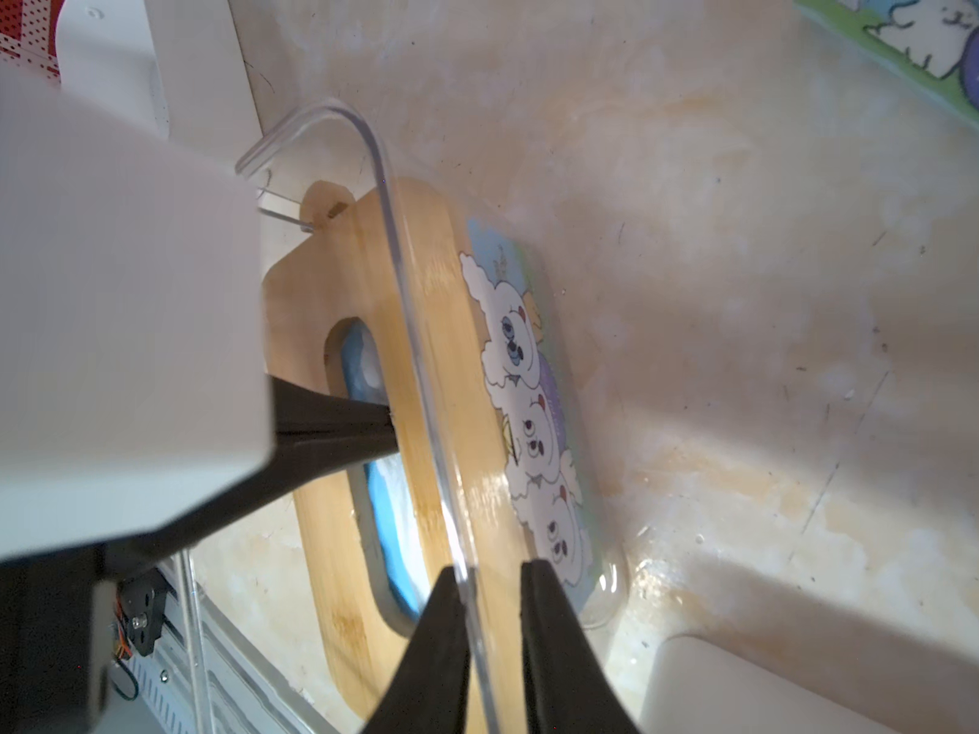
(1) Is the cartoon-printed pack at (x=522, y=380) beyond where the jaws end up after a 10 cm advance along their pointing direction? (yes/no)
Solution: no
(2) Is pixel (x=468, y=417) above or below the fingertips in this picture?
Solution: above
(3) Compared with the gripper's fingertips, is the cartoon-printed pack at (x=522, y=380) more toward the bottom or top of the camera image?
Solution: top
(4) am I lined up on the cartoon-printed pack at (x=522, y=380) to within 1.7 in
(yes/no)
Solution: yes
